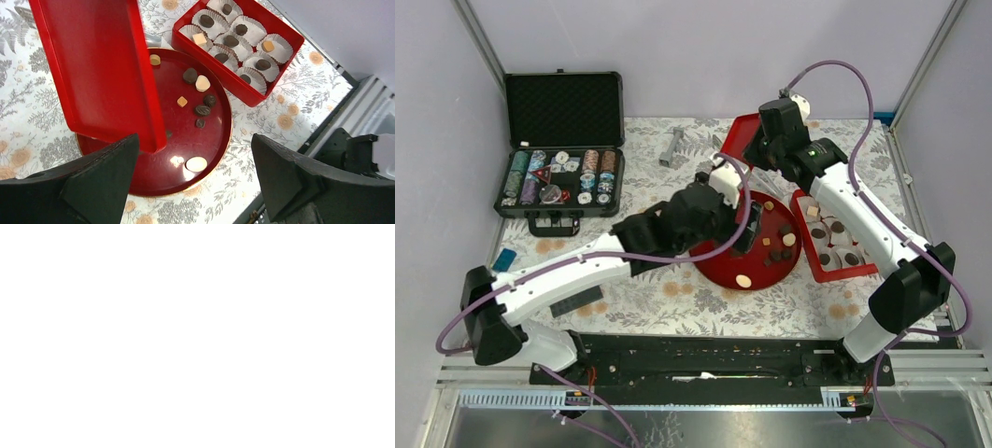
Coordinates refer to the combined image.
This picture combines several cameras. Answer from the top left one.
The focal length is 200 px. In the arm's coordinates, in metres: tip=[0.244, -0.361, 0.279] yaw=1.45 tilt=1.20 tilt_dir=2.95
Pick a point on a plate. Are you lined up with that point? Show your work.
Plate: pixel (186, 140)
Spot straight below the gripper: (172, 165)
Error right in the picture ≈ 0.027 m
Error up in the picture ≈ 0.050 m
Picture right, in the arm's axes = (cos(yaw), sin(yaw)) = (cos(1.45), sin(1.45)) = (0.121, 0.993)
Picture up, in the arm's axes = (-sin(yaw), cos(yaw)) = (-0.993, 0.121)
Move = error right × picture right + error up × picture up = 0.027 × (0.121, 0.993) + 0.050 × (-0.993, 0.121) = (-0.046, 0.033) m
Target = tip + move = (0.244, -0.361) + (-0.046, 0.033) = (0.198, -0.328) m
Length of the move = √((-0.046)² + 0.033²) = 0.057 m
Lined up (within 0.02 m)? 0.057 ≥ 0.02, so no
